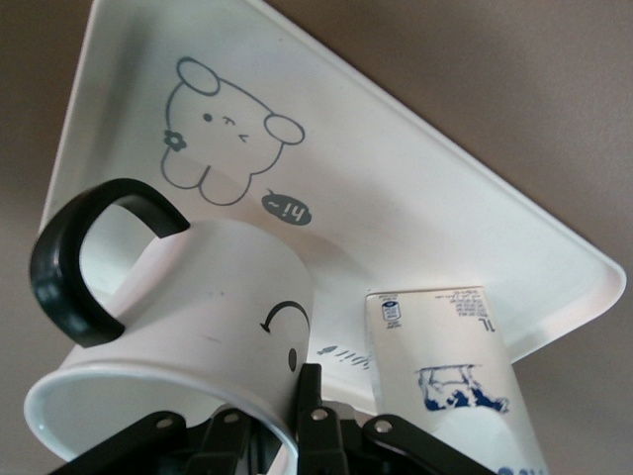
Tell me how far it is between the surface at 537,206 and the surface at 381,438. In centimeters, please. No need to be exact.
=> 15 cm.
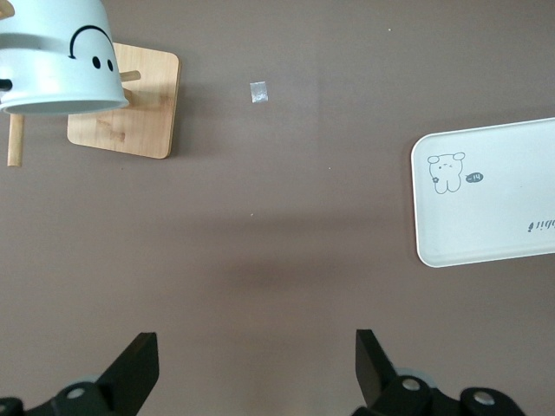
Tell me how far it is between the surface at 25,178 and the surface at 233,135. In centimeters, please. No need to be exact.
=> 35 cm.
